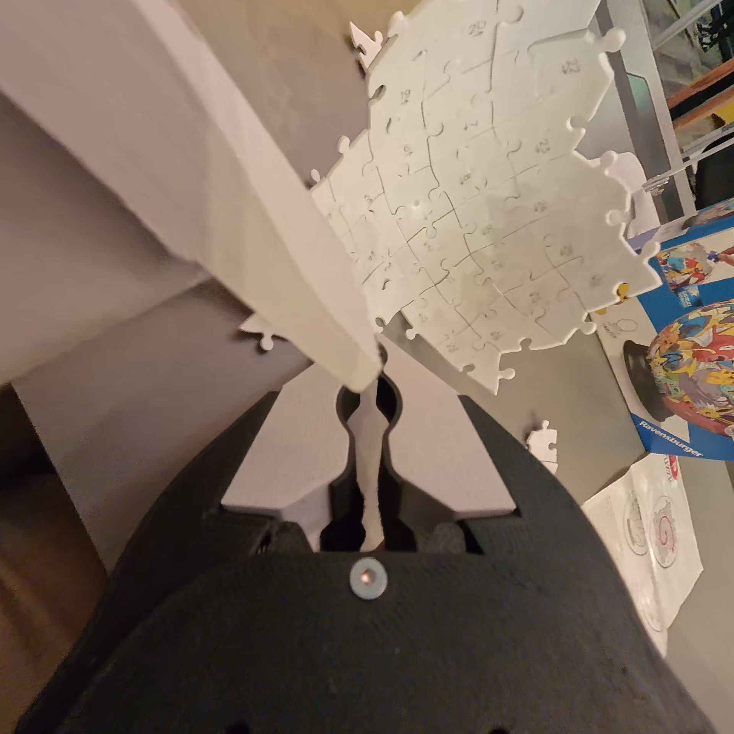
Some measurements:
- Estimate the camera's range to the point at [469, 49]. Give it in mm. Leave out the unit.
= 94
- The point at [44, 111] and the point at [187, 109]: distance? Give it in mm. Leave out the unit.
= 10
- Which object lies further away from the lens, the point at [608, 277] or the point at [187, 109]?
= point at [608, 277]
